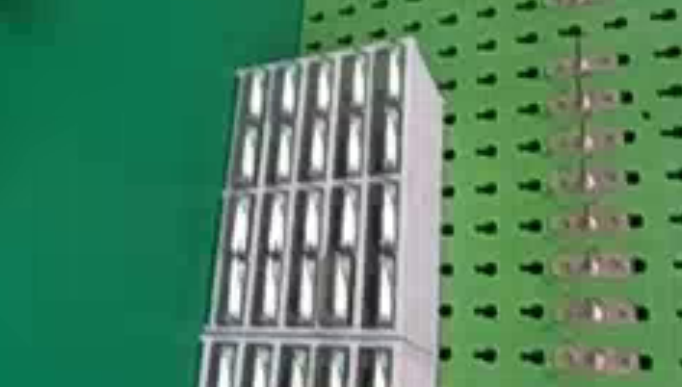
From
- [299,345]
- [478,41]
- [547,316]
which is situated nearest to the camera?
[299,345]

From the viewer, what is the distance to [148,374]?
1.903ft

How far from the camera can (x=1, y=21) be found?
0.457 m

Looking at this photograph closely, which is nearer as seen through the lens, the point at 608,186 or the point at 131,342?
the point at 131,342

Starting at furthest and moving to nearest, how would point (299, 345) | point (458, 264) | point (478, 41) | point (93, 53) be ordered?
point (478, 41)
point (458, 264)
point (299, 345)
point (93, 53)

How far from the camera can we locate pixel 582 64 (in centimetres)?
79.0

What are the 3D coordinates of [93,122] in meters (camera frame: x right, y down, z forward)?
(-0.221, -0.064, 0.543)

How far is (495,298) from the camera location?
72.5 centimetres

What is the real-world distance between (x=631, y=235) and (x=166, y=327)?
0.503 m

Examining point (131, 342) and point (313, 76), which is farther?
point (313, 76)

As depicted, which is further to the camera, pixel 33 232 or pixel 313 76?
pixel 313 76

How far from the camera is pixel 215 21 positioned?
2.457 ft

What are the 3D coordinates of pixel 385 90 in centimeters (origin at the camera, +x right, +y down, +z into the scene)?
(4.6, -11.0, 69.4)

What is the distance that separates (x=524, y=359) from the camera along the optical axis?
2.272 ft

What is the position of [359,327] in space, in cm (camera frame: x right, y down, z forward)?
(1.7, 13.0, 60.0)

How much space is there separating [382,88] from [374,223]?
0.154 m

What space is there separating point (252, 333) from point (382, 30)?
497 millimetres

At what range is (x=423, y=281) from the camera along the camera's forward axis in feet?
2.257

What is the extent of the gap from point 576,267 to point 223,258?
389mm

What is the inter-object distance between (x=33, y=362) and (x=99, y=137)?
8.08 inches

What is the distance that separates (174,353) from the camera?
24.48 inches

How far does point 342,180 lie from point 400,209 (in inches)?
2.91

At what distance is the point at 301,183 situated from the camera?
0.694m
